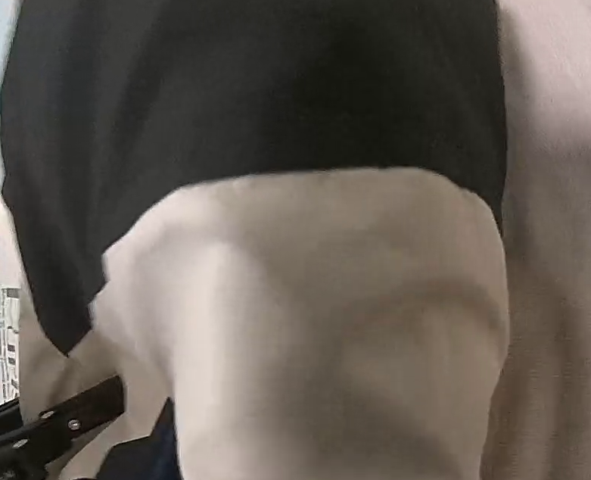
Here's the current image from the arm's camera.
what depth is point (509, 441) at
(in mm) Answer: Close to 127 mm.
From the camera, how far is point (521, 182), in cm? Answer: 12.9 cm, roughly.
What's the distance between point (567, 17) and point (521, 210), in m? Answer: Around 0.064 m, point to point.
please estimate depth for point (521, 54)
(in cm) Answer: It's roughly 12.6 cm from the lens.
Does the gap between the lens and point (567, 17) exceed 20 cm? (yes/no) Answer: No.
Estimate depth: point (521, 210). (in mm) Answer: It's roughly 129 mm from the lens.
